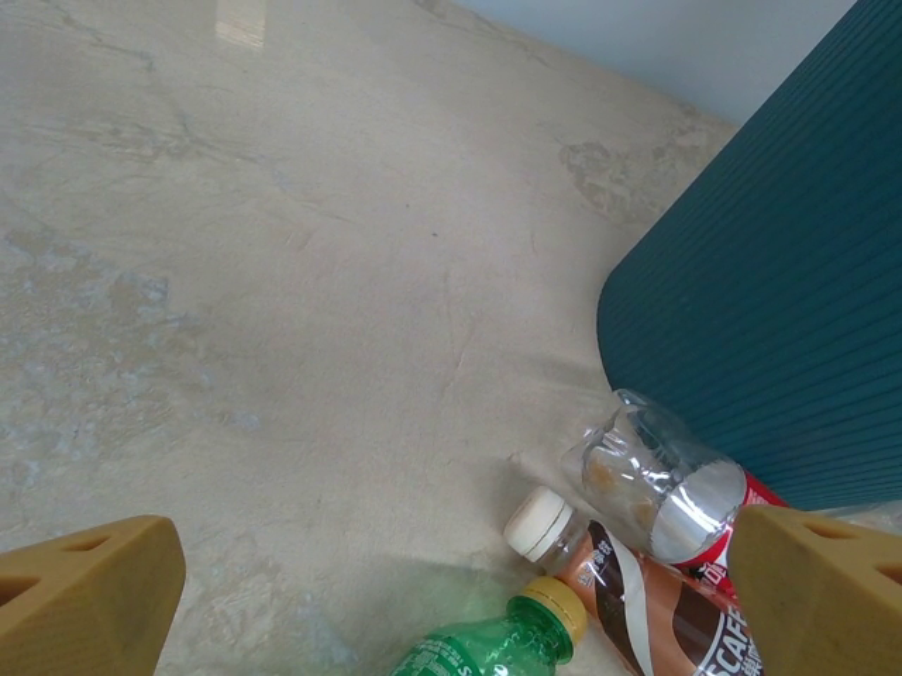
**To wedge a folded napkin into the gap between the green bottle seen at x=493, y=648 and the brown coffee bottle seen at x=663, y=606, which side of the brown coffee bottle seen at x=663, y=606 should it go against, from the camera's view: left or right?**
left

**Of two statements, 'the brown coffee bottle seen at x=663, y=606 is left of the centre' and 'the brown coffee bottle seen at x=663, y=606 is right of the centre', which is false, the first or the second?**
the first

